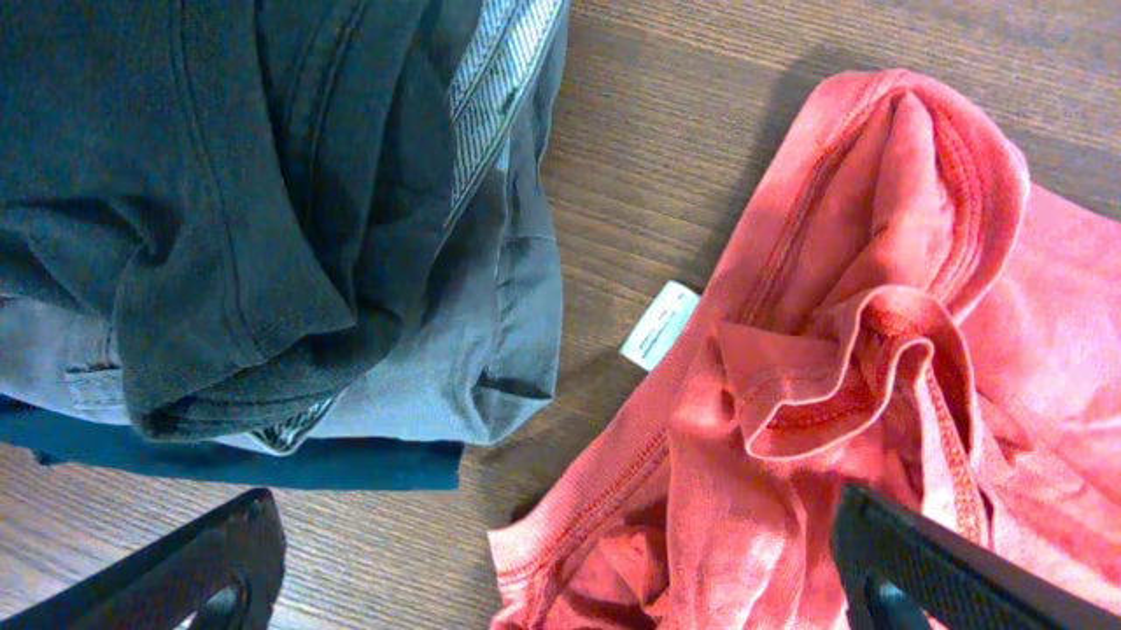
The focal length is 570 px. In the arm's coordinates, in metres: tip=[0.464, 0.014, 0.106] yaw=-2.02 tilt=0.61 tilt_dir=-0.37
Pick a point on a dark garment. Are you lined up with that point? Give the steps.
Dark garment: pixel (337, 464)
Going straight down, the gripper lands at: (575, 458)
Offset right in the picture ≈ -0.077 m
Offset up in the picture ≈ -0.002 m
Picture right, in the arm's axes = (cos(yaw), sin(yaw)) = (cos(-2.02), sin(-2.02)) = (-0.434, -0.901)
Picture up, in the arm's axes = (-sin(yaw), cos(yaw)) = (0.901, -0.434)
Move = offset right × picture right + offset up × picture up = -0.077 × (-0.434, -0.901) + (-0.002) × (0.901, -0.434) = (0.032, 0.070) m
Goal = tip + move = (0.464, 0.014) + (0.032, 0.070) = (0.496, 0.084) m
Length of the move = √(0.032² + 0.070²) = 0.077 m
Lined up (within 0.02 m)? 0.077 ≥ 0.02, so no
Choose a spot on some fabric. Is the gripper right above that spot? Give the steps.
Fabric: pixel (894, 361)
Going straight down, the gripper lands at: (575, 458)
Offset right in the picture ≈ 0.086 m
Offset up in the picture ≈ 0.029 m
Picture right, in the arm's axes = (cos(yaw), sin(yaw)) = (cos(-2.02), sin(-2.02)) = (-0.434, -0.901)
Picture up, in the arm's axes = (-sin(yaw), cos(yaw)) = (0.901, -0.434)
Move = offset right × picture right + offset up × picture up = 0.086 × (-0.434, -0.901) + 0.029 × (0.901, -0.434) = (-0.011, -0.090) m
Goal = tip + move = (0.464, 0.014) + (-0.011, -0.090) = (0.453, -0.076) m
Length of the move = √((-0.011)² + (-0.090)²) = 0.091 m
Lined up (within 0.02 m)? 0.091 ≥ 0.02, so no
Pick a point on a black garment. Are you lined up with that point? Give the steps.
Black garment: pixel (228, 142)
Going straight down, the gripper lands at: (575, 458)
Offset right in the picture ≈ -0.087 m
Offset up in the picture ≈ 0.084 m
Picture right, in the arm's axes = (cos(yaw), sin(yaw)) = (cos(-2.02), sin(-2.02)) = (-0.434, -0.901)
Picture up, in the arm's axes = (-sin(yaw), cos(yaw)) = (0.901, -0.434)
Move = offset right × picture right + offset up × picture up = -0.087 × (-0.434, -0.901) + 0.084 × (0.901, -0.434) = (0.113, 0.042) m
Goal = tip + move = (0.464, 0.014) + (0.113, 0.042) = (0.577, 0.056) m
Length of the move = √(0.113² + 0.042²) = 0.121 m
Lined up (within 0.02 m)? 0.121 ≥ 0.02, so no
